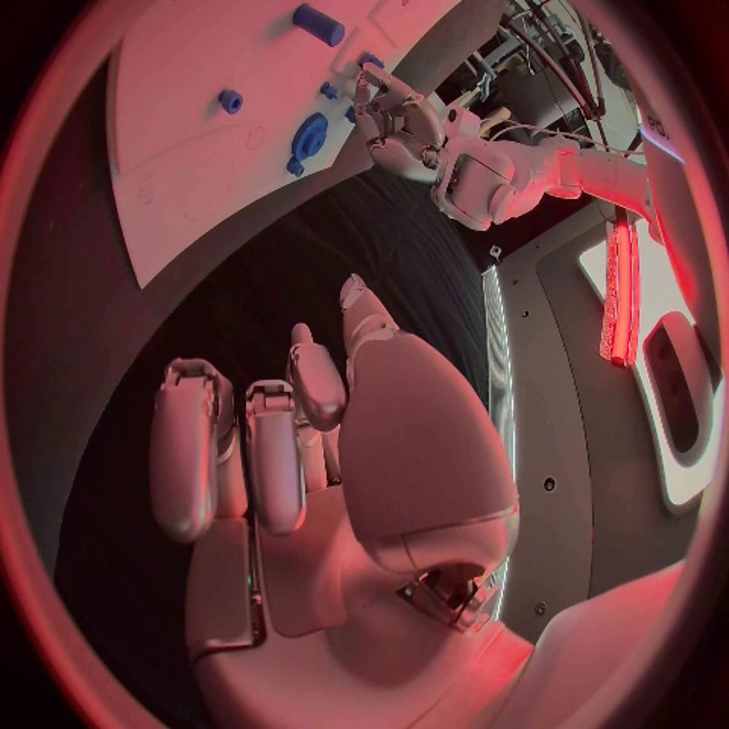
| range to pixel 211,231 (m) | 0.2 |
| pixel 524,286 compared to pixel 230,184, nearer | pixel 230,184 |
| pixel 498,290 depth (m) | 2.3 |
| pixel 530,359 depth value (m) | 1.5 |
| estimated depth of pixel 515,254 (m) | 2.3 |
